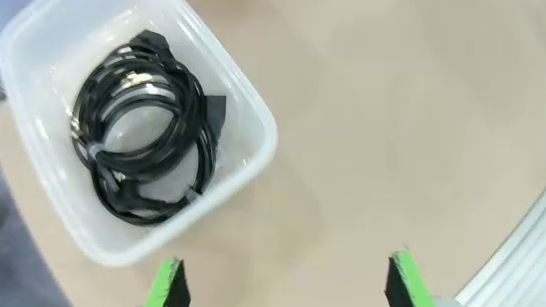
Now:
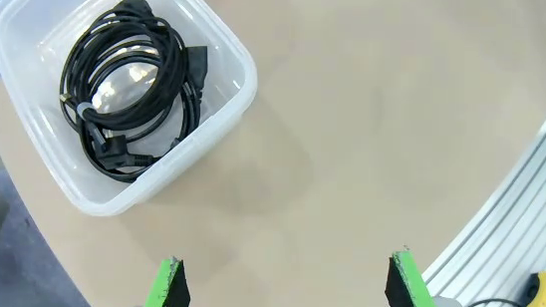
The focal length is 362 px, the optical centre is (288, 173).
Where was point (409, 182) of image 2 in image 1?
[417, 237]
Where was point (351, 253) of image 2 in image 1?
[356, 304]
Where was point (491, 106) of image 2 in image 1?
[502, 160]
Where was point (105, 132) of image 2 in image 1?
[117, 175]
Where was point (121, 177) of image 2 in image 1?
[132, 221]
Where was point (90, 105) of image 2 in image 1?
[103, 147]
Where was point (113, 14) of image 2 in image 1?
[129, 48]
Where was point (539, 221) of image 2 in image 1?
[538, 267]
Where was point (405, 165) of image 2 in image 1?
[413, 220]
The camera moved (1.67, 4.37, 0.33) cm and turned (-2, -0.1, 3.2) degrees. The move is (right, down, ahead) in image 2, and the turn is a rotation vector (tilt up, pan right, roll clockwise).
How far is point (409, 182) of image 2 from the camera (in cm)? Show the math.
Same point in image 1: (417, 237)
Lens distortion: too large to triangulate
Depth by eye ≈ 41.8 cm
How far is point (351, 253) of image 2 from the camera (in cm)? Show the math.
Same point in image 1: (356, 304)
Lens distortion: too large to triangulate
Depth by eye ≈ 40.1 cm
